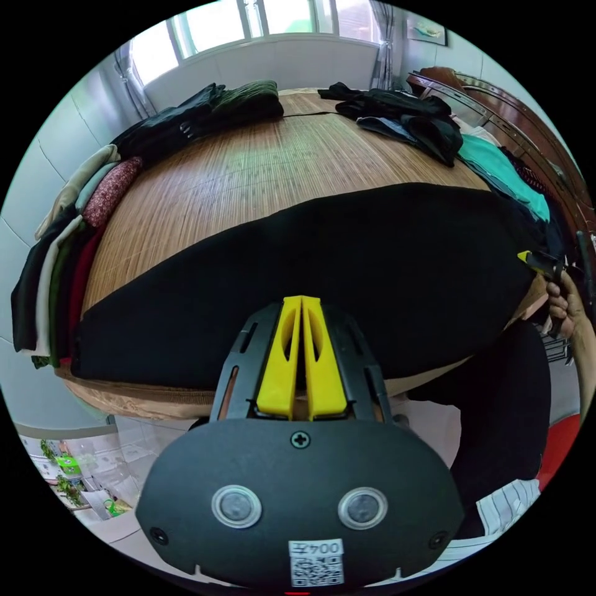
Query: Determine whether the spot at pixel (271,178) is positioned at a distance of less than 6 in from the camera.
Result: no
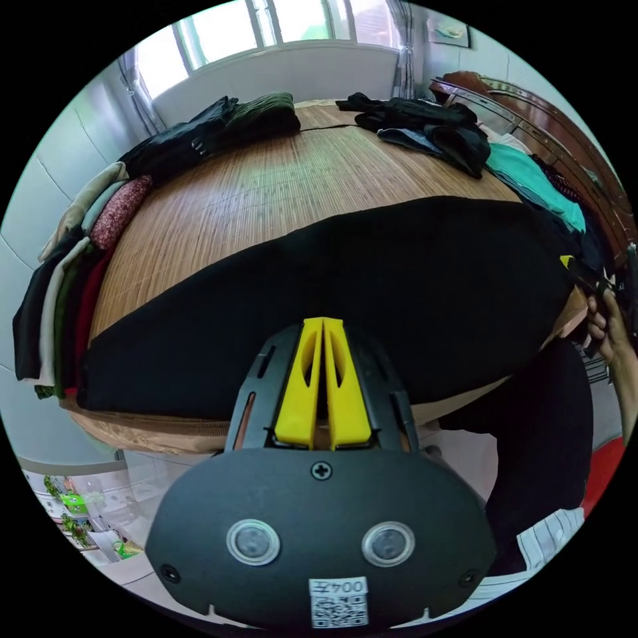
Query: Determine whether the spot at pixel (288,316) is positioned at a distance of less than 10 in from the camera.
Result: yes
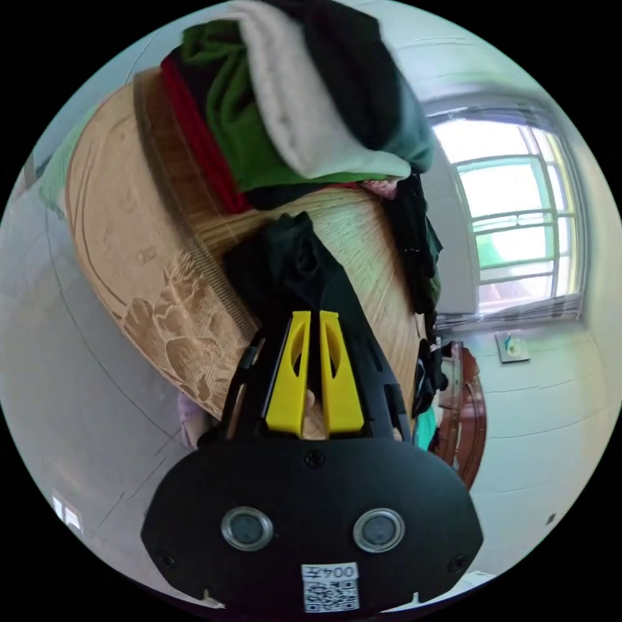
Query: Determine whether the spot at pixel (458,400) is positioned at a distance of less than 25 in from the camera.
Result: no
